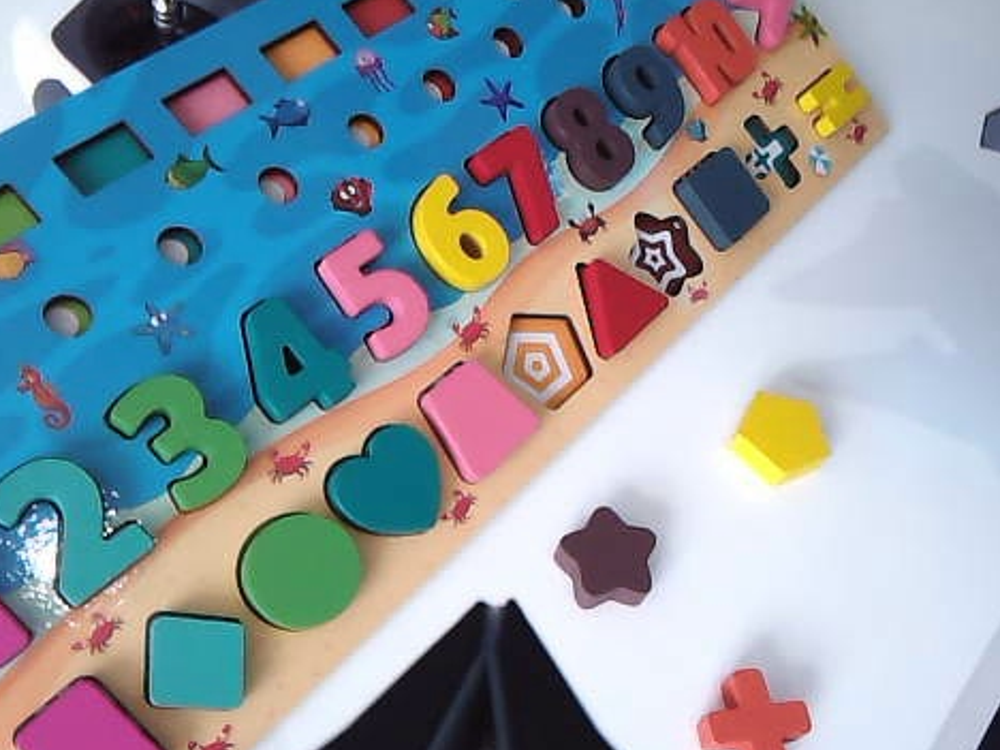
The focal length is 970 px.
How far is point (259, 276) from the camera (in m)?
0.314
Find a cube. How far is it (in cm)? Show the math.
Pixel: (723, 195)
Opposite edges: (697, 162), (747, 229)
Apparent size = sqrt((747 - 697)**2 + (229 - 162)**2) = 84 px
Real size ~ 3.4 cm
Depth = focal length * real size / apparent size = 970 * 3.4 / 84 = 39.3 cm
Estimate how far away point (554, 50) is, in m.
0.380
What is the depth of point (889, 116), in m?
0.480
